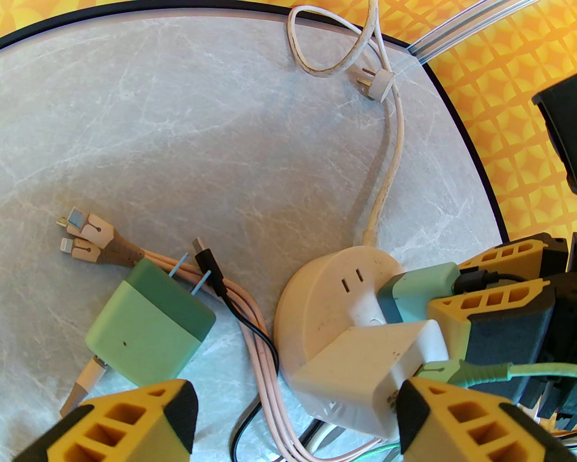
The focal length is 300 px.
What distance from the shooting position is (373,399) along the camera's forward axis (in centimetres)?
8.8

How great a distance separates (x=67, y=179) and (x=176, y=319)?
0.300 ft

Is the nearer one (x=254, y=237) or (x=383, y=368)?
(x=383, y=368)

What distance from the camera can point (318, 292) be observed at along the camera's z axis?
14.6 centimetres

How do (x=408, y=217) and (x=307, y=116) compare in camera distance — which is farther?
(x=408, y=217)

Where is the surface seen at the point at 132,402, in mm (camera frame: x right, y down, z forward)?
(-45, 46, 69)

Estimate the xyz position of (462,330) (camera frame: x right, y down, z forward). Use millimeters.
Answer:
(69, 35, 102)

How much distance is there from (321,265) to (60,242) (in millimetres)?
134

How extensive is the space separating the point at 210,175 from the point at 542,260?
0.185m

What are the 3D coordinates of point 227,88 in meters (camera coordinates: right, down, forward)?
(-0.042, -0.104, 0.182)

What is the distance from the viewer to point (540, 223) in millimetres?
401

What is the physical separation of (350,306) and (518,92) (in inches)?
19.80

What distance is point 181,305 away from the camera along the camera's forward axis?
4.52 inches

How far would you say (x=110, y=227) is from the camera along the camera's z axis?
0.114 meters

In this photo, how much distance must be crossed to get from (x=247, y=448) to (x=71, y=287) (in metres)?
0.124

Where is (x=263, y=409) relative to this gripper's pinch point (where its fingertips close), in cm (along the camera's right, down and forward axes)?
(-0.9, 4.5, 5.4)

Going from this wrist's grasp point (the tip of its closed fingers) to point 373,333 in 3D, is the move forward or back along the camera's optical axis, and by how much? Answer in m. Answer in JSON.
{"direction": "forward", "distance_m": 0.034}

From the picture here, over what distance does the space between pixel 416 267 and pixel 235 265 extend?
0.538 feet

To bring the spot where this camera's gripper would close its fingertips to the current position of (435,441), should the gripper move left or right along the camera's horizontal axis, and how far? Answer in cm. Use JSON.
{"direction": "right", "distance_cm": 4.3}

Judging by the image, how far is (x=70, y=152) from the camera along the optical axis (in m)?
0.120

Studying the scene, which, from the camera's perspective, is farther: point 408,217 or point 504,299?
point 408,217

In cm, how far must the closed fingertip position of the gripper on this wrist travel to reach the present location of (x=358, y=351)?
4.2

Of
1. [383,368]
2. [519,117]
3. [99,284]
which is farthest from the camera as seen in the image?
[519,117]

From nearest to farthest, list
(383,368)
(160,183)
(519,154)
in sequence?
(383,368)
(160,183)
(519,154)

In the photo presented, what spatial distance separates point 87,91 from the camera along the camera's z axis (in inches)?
5.05

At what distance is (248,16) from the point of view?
21.4 cm

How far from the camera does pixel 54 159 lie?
11.4 cm
